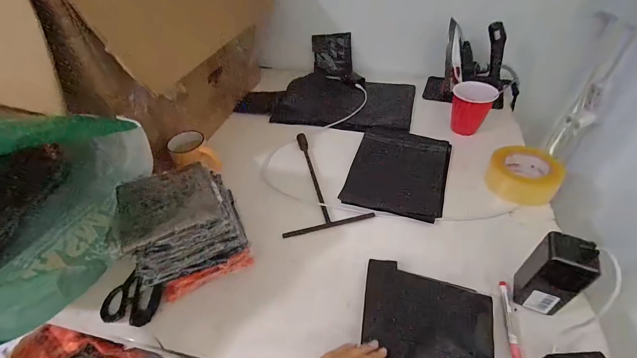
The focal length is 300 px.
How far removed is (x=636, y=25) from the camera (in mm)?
628

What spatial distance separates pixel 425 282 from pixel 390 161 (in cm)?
30.7

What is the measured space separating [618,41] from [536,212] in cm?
45.1

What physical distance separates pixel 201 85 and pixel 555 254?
29.94 inches

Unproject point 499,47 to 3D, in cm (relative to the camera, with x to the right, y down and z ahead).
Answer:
(46.3, -33.8, 77.1)

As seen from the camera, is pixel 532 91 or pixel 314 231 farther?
pixel 532 91

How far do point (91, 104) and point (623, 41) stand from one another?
1079 mm

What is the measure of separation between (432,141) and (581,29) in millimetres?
544

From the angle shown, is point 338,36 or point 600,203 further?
point 338,36

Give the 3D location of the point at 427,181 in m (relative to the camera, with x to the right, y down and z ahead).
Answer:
(0.229, 0.005, 0.631)

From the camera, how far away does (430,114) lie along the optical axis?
2.674 feet

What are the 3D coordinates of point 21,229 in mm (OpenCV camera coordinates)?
(-474, 81, 480)

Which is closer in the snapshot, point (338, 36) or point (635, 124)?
point (635, 124)

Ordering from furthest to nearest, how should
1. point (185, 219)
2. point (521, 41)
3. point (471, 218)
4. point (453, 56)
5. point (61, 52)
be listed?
1. point (521, 41)
2. point (453, 56)
3. point (471, 218)
4. point (61, 52)
5. point (185, 219)

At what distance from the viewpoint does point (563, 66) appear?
87.0 centimetres

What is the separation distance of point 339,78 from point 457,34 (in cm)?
35.9

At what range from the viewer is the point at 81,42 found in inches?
18.64

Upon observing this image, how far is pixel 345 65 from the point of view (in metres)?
0.995

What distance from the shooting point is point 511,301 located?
1.489 feet

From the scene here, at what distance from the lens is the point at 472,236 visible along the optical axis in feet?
1.830

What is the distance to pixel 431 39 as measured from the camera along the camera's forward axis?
0.944m

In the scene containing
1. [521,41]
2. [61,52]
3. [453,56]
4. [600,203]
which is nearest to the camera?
[61,52]

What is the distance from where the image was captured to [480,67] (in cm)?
82.6
